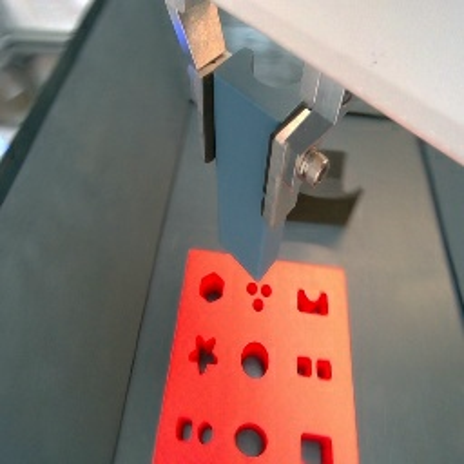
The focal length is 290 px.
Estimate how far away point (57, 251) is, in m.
0.361
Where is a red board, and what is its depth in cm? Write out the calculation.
Position in the image: (290, 327)
Edges: (171, 357), (350, 357)
Size in the image = 350 − 171 = 179 px
True size ≈ 23.0 cm
Depth = focal length × true size ÷ size in the image = 290 × 23.0 ÷ 179 = 37.3 cm
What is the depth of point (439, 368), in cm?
40.0
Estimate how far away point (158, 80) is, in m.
0.571
